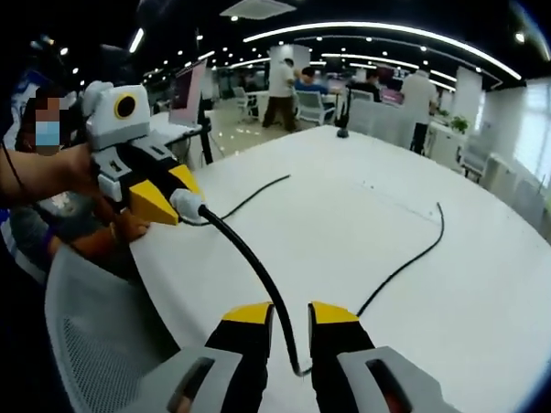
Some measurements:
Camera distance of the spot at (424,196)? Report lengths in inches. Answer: Somewhere near 20in.
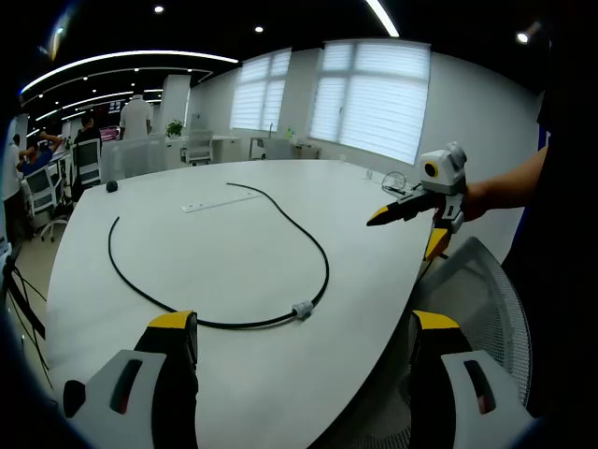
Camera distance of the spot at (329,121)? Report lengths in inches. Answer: Somewhere near 107in.
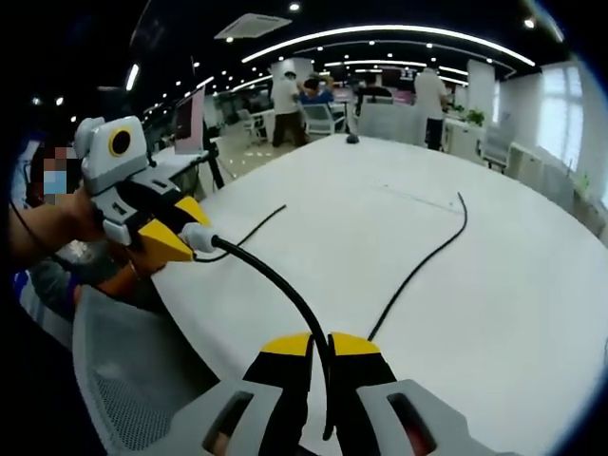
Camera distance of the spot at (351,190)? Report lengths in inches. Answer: Somewhere near 21in.
